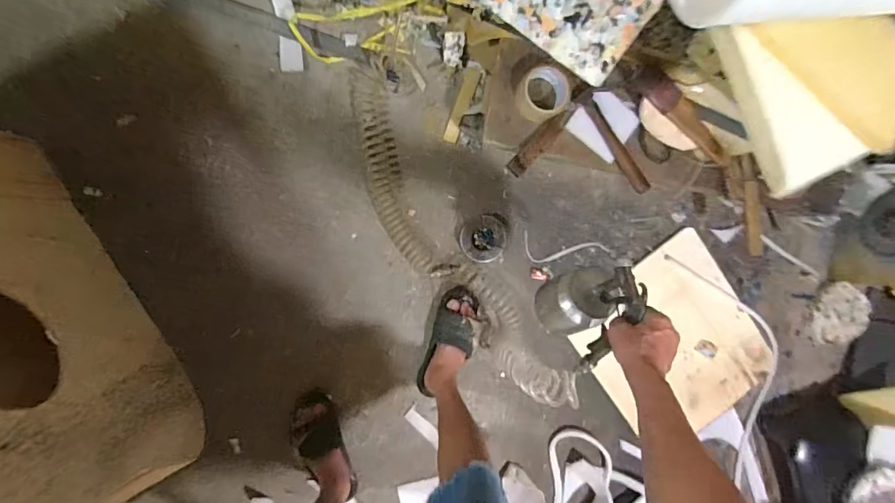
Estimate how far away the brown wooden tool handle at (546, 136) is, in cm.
92.3
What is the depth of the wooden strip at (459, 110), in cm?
108.8
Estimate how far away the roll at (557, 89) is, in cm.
89.2
